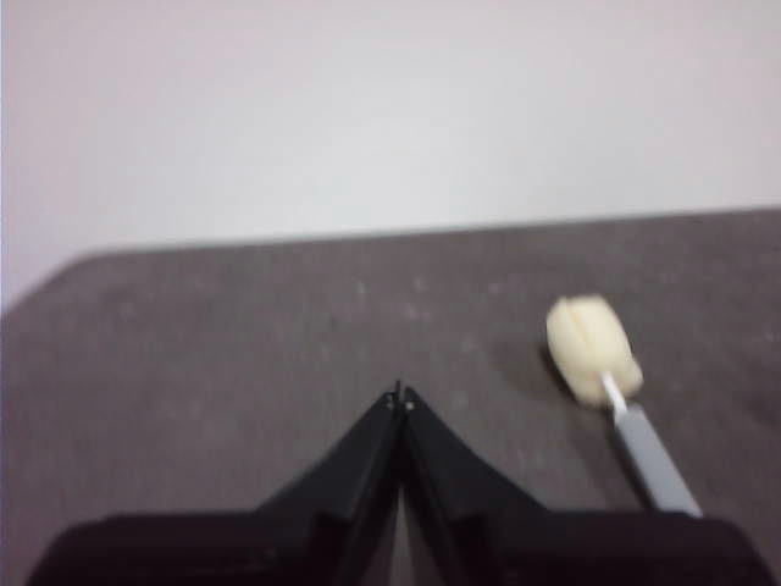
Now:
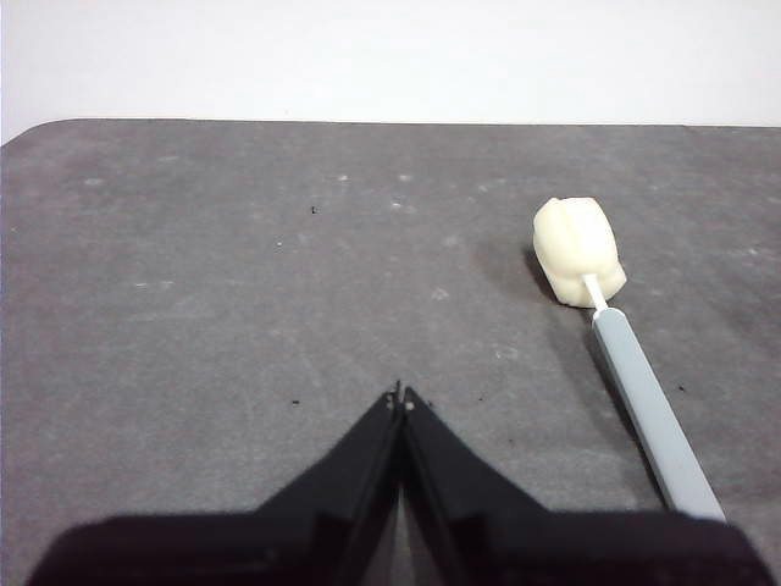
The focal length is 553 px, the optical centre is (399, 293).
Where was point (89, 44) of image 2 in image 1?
[125, 184]
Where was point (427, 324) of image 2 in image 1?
hidden
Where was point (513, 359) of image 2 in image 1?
[536, 465]
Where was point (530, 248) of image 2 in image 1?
[546, 348]
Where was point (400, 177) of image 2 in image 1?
[415, 285]
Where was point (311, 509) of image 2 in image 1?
on the gripper
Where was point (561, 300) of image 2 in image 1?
[581, 401]
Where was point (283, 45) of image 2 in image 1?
[301, 173]
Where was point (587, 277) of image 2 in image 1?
[603, 375]
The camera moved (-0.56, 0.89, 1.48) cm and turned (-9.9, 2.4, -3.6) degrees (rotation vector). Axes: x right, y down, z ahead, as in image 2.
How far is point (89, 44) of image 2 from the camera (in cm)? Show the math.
Match in image 1: (125, 184)
Lens distortion: small
Corrected for the turn = (125, 184) rotated by (9.9, -2.4, 3.6) degrees = (91, 57)
Parallax in y = 57 - 44 = 13 px
Pixels from centre = 57 - 293 = -236 px
Depth = (focal length * move down - pixels from centre * move ahead) / parallax = (553 * 0.89 - (-236) * 1.48) / 13 = (492.17 - (-349.28)) / 13 = 841.45 / 13 = 64.7 cm
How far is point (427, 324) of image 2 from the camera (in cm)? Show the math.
Match in image 1: hidden, so can't triangulate
Estimated depth ~ 36.1 cm
